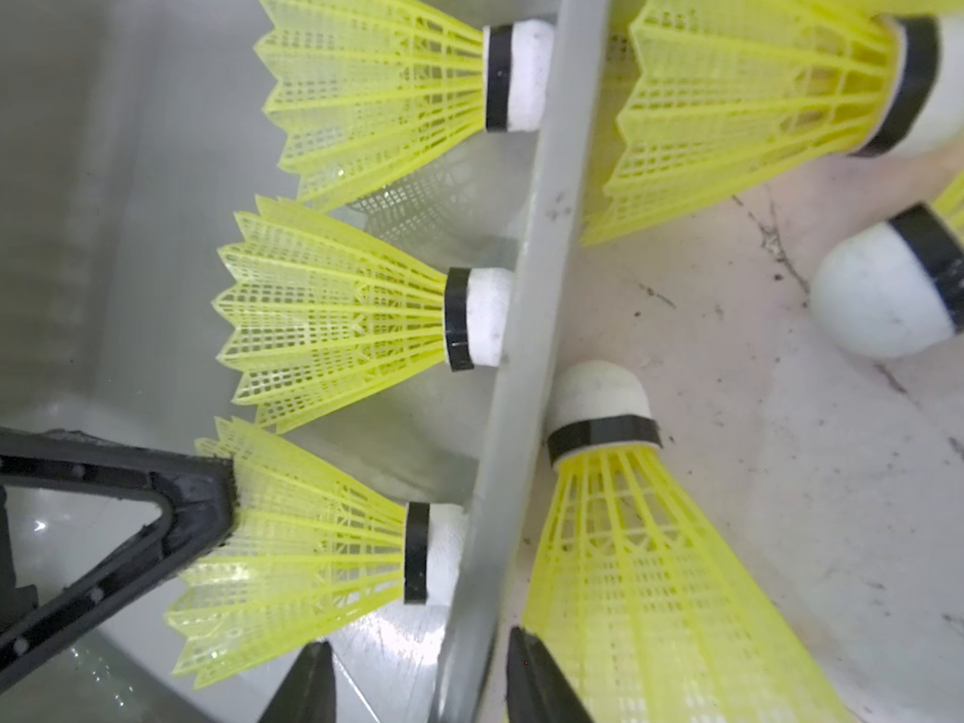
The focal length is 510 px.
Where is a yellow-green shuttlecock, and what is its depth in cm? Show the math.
Location: (343, 315)
Opposite edges: (325, 414), (380, 241)
Apparent size = √((380 - 325)² + (414 - 241)²) = 182 px
Actual size ≈ 4.6 cm
Distance from the camera = focal length × actual size / apparent size = 510 × 4.6 / 182 = 12.9 cm
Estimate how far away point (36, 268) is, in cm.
23.6
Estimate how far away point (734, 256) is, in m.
0.131
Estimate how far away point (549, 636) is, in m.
0.108
